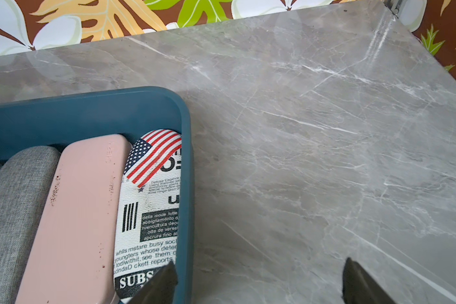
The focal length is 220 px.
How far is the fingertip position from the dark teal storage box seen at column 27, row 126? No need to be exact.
approx. 29 centimetres

